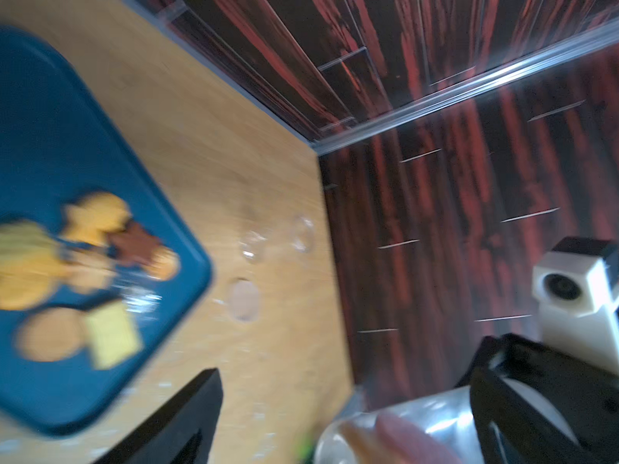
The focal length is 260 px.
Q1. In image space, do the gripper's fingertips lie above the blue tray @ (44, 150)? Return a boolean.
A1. False

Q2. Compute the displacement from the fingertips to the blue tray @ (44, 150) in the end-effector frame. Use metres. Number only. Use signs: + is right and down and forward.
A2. -0.285, -0.043, 0.195

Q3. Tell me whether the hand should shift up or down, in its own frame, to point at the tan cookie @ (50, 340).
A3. down

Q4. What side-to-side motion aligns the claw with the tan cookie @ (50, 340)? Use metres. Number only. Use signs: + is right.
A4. -0.251

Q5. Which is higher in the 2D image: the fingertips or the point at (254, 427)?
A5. The fingertips

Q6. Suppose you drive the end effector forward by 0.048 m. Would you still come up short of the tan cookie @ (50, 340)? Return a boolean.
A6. True

